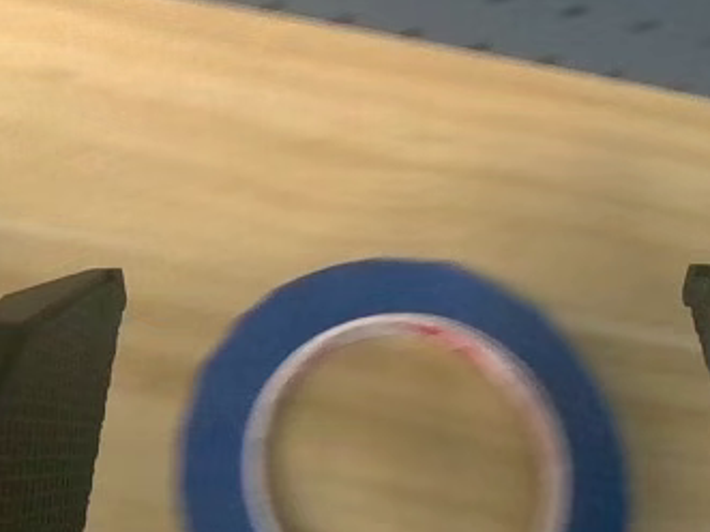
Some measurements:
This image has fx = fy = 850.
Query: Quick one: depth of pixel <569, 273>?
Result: It's roughly 24.9 centimeters from the lens.
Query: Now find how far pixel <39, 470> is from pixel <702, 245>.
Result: I get 23.3 centimeters.
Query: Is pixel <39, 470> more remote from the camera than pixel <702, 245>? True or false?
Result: false
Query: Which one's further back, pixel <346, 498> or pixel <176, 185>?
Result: Pixel <176, 185> sits farther back.
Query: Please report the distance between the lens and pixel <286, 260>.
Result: Roughly 23.4 centimeters from the viewpoint.
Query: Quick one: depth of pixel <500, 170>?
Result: Around 26.5 centimeters.
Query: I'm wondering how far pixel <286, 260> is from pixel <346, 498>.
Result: About 6.6 centimeters.
